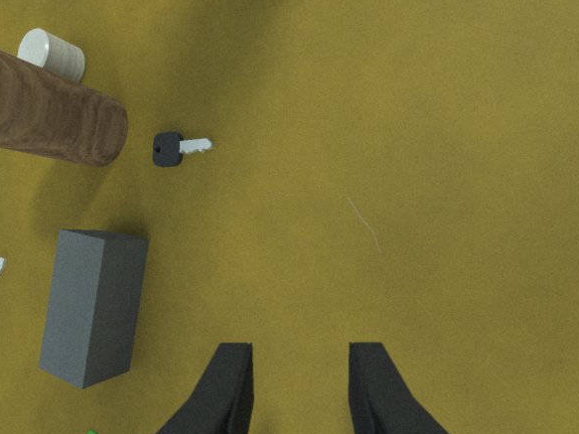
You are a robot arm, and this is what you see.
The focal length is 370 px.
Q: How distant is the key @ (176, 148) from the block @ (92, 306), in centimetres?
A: 9.9cm
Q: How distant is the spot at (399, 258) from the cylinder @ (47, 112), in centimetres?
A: 19.4cm
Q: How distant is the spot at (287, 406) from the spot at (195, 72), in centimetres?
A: 19.3cm
